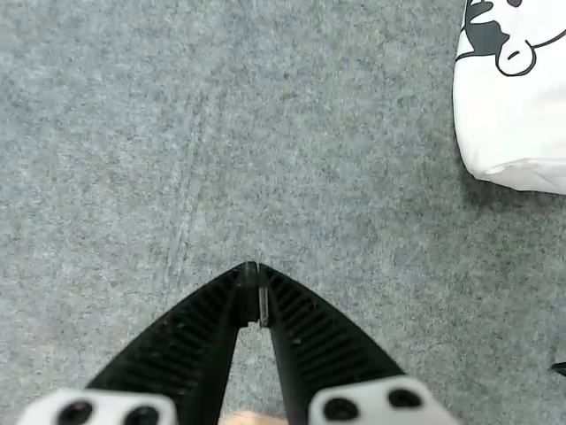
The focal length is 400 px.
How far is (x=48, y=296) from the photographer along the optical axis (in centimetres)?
27.8

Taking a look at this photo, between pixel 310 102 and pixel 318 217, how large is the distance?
0.079 metres

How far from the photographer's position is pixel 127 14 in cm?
27.8

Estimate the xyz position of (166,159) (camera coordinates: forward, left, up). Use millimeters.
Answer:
(276, 72, 33)

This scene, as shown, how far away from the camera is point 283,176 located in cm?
27.4

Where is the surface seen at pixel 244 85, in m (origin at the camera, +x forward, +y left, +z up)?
(0.276, 0.019, 0.084)

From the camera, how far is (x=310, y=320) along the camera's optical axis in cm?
10.3

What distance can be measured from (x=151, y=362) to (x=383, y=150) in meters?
0.224

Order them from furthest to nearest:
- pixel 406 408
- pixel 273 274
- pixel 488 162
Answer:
pixel 488 162 → pixel 273 274 → pixel 406 408

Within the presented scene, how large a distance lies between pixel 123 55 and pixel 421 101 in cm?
20.6

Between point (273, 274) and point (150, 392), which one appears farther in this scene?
point (273, 274)

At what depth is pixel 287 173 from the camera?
10.80 inches

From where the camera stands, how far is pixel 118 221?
0.909ft

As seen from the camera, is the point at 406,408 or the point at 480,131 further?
the point at 480,131

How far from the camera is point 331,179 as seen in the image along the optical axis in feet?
0.899

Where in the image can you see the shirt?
(513,98)

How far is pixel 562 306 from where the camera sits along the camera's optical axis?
0.271 metres

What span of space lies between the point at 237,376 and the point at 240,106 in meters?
0.183
